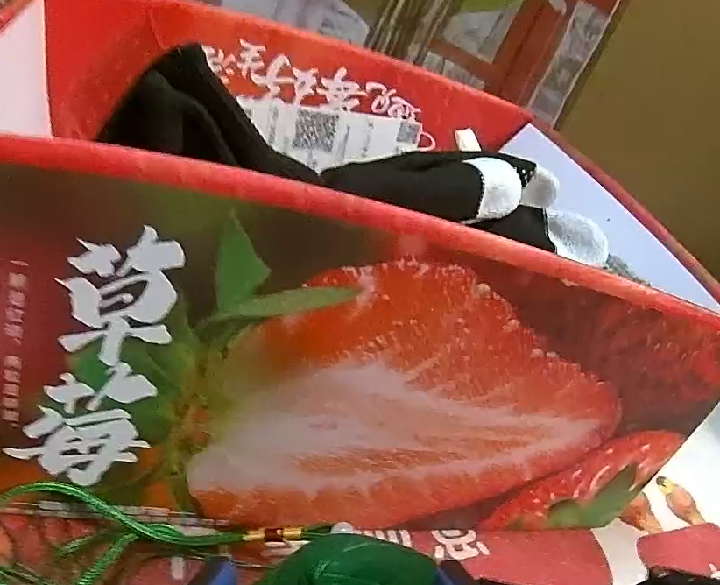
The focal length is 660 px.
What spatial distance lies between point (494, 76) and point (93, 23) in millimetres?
464

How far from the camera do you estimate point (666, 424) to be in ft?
0.80

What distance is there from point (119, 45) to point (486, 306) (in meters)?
0.24

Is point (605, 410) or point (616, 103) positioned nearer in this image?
point (605, 410)

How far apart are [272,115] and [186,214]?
23.2cm

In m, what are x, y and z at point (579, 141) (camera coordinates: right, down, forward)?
(0.252, -0.182, 0.722)

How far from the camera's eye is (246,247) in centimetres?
14.9

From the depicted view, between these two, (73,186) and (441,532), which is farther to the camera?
(441,532)

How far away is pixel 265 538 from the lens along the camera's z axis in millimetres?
208

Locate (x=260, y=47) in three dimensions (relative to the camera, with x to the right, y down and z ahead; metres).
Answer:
(-0.051, -0.133, 0.334)

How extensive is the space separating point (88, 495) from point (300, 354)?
7.9cm

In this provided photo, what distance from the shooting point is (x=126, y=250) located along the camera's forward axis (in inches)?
5.55

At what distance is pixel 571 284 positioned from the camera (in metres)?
0.18

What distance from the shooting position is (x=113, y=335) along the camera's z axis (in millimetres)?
152

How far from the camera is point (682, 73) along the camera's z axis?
25.66 inches

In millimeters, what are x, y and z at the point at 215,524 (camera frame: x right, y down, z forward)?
(-49, 78, 209)

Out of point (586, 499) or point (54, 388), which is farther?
point (586, 499)

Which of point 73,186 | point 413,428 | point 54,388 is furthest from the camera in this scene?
point 413,428

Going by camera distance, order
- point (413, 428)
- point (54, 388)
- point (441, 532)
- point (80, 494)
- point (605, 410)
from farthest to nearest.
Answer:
point (441, 532), point (605, 410), point (413, 428), point (80, 494), point (54, 388)

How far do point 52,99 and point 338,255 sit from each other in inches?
9.51

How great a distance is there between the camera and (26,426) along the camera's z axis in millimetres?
161

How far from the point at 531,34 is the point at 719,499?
493 mm

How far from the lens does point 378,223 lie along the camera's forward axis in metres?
0.16
